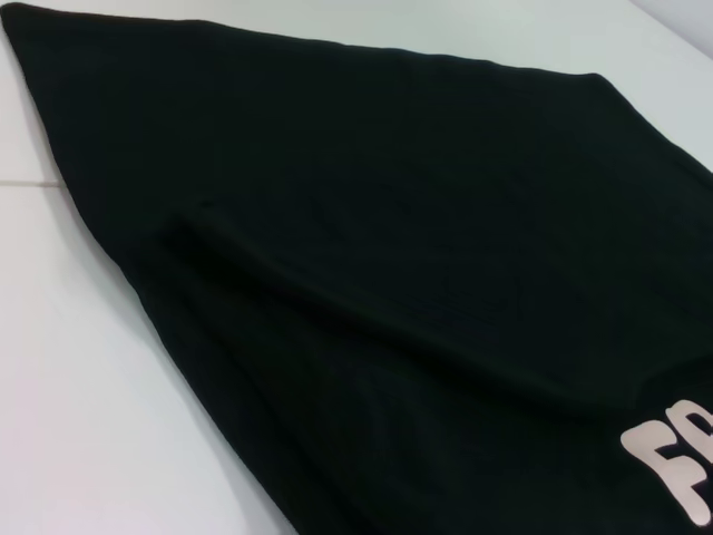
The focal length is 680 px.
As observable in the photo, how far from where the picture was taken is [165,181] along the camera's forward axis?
12.50 inches

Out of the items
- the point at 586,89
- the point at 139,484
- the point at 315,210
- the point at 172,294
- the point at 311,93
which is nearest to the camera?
the point at 139,484

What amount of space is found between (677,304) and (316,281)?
23.7 cm

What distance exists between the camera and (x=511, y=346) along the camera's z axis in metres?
0.32

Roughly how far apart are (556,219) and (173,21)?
272 mm

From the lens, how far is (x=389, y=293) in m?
0.32

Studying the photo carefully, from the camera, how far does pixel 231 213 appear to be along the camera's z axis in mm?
316

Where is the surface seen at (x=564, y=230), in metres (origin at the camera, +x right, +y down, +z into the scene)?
(0.133, -0.025, 0.420)

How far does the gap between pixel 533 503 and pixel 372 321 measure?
9.3cm

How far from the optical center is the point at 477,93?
530 millimetres

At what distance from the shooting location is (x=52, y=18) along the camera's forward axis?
387 millimetres

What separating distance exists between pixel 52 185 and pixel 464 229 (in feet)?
0.70

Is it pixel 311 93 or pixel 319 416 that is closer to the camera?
pixel 319 416

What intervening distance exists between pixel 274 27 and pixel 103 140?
0.21 metres

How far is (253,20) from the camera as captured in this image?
485 millimetres

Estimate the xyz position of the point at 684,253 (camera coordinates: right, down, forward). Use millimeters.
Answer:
(222, -12, 454)

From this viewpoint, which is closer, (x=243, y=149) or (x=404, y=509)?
(x=404, y=509)

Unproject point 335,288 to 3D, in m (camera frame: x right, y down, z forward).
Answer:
(-0.006, 0.007, 0.295)

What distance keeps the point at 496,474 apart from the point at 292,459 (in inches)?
3.18

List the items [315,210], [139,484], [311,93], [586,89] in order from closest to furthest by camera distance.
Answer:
[139,484] < [315,210] < [311,93] < [586,89]

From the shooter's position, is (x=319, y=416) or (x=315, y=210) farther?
(x=315, y=210)

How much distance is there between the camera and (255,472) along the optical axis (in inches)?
8.90

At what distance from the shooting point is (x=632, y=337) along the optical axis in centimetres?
36.0
